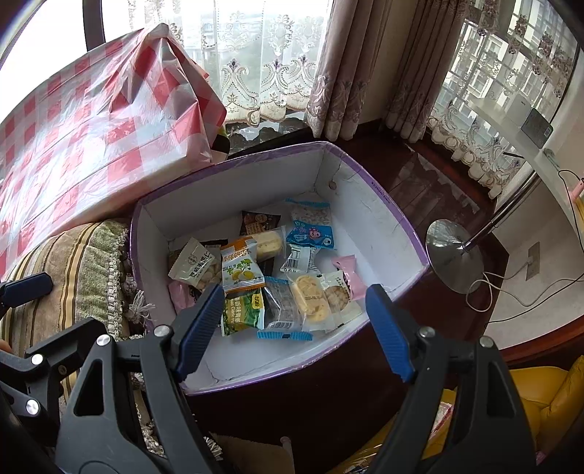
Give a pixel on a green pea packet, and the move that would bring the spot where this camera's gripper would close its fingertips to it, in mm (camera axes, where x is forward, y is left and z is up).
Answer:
[242, 311], offset (126, 65, -68)

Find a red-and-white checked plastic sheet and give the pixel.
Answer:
[91,138]

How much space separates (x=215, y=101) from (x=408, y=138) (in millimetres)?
1375

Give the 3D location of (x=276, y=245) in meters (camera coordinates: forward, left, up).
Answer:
(0.318, 0.027, -0.027)

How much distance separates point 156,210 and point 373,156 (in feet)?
4.619

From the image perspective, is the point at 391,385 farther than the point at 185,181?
Yes

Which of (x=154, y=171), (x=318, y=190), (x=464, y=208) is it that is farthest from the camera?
(x=464, y=208)

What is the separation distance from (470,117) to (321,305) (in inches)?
60.20

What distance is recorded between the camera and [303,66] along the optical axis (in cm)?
95.5

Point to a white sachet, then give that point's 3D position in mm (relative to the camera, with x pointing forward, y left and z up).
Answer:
(193, 266), at (272, 135, -53)

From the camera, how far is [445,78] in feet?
3.207

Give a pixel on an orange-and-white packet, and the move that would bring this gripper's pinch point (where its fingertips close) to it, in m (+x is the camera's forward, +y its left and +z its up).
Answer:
(241, 268), offset (0.146, 0.070, -0.016)

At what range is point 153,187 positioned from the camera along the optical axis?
22.9 cm

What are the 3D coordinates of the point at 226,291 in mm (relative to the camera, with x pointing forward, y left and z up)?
(280, 92, -87)

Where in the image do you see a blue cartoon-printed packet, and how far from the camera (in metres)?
(310,235), 0.338 metres

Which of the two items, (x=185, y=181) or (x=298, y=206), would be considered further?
(x=298, y=206)

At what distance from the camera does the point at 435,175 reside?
1.421 m

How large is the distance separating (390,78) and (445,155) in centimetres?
68.6

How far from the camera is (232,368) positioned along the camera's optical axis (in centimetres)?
24.3

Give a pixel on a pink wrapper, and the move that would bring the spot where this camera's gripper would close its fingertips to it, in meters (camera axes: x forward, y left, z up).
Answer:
(348, 273), offset (0.183, -0.075, -0.031)

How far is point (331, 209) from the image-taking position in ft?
1.305

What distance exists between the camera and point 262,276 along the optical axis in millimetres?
274

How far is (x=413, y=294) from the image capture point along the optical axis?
2.728 ft
